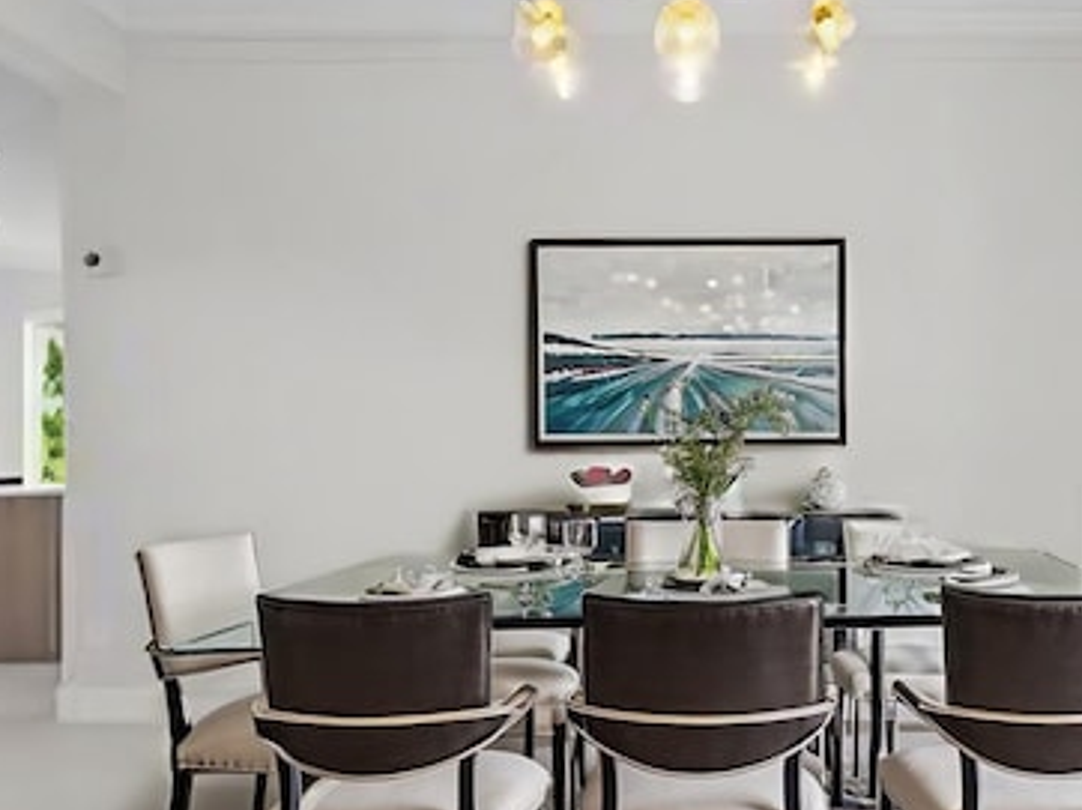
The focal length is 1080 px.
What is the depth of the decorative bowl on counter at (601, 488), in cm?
438.7
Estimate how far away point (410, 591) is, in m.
2.71
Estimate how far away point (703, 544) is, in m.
2.96
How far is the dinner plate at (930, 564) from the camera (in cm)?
310.5
